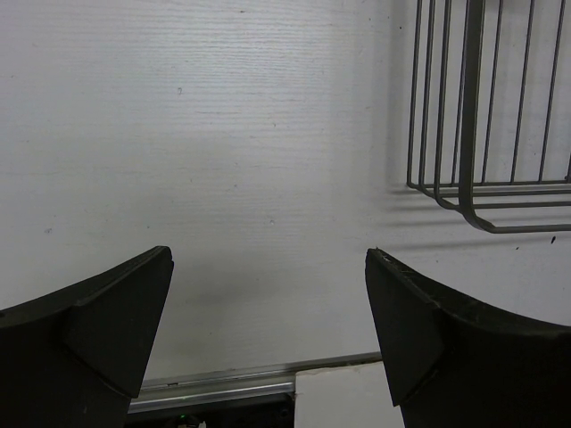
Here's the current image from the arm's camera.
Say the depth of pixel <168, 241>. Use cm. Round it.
28 centimeters

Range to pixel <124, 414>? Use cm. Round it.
11 centimeters

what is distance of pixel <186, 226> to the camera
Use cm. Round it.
28 centimeters

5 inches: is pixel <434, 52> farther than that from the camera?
Yes

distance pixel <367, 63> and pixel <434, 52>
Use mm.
62 millimeters

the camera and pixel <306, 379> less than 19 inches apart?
Yes

